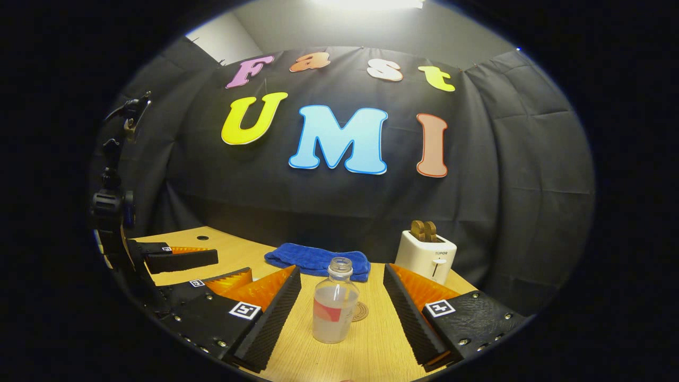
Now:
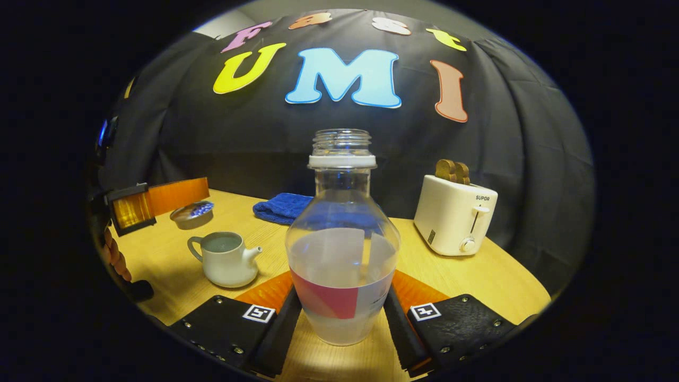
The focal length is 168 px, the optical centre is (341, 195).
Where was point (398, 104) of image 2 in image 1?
[383, 170]
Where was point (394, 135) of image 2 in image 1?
[379, 197]
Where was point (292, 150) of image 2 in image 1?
[295, 210]
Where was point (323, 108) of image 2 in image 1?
[320, 174]
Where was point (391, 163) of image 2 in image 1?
[377, 221]
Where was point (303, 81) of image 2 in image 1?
[304, 145]
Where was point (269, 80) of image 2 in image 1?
[274, 136]
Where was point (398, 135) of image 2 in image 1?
[382, 197]
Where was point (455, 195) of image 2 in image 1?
[420, 252]
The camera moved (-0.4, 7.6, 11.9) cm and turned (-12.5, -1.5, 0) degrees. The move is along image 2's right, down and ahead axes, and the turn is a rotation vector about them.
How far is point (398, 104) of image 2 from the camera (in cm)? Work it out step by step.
Match in image 1: (383, 170)
Lens distortion: too large to triangulate
Estimated depth ≈ 38.9 cm
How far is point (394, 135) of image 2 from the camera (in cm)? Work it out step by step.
Match in image 1: (379, 197)
Lens distortion: too large to triangulate
Estimated depth ≈ 41.6 cm
